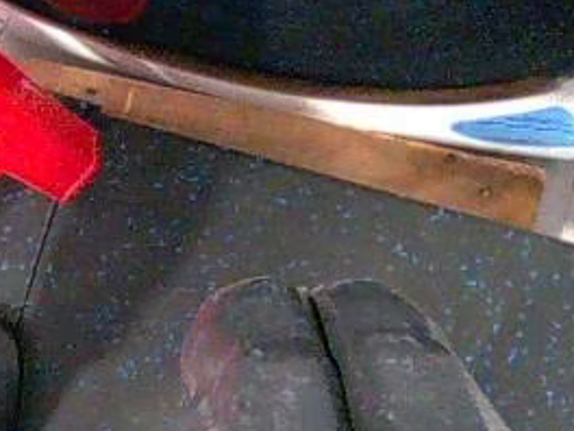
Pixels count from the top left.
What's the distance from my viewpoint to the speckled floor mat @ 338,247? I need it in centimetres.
65.8 centimetres.
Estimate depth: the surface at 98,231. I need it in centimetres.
66.6 centimetres.
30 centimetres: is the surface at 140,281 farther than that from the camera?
Yes.
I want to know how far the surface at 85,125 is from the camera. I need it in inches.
26.1 inches.
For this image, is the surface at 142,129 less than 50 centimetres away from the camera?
No.
